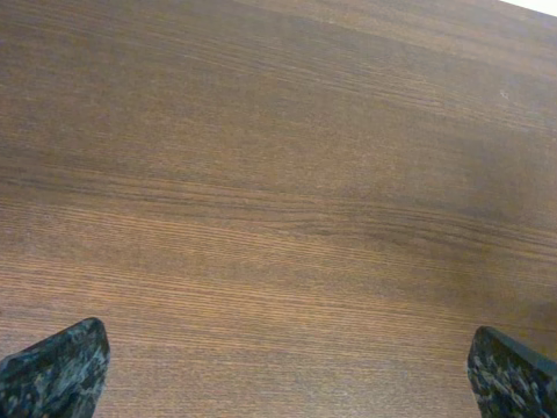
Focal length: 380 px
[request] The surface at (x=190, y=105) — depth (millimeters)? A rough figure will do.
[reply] 364 mm
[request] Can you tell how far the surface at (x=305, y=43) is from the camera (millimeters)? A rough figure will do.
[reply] 429 mm
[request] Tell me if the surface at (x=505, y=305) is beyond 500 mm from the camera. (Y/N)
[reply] N
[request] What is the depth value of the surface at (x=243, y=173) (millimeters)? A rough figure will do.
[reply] 344 mm
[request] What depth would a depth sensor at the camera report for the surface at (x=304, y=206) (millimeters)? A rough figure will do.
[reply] 343 mm
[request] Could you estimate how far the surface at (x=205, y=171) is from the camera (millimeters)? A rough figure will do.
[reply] 338 mm
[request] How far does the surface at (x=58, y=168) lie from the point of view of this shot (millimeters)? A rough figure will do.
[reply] 313 mm
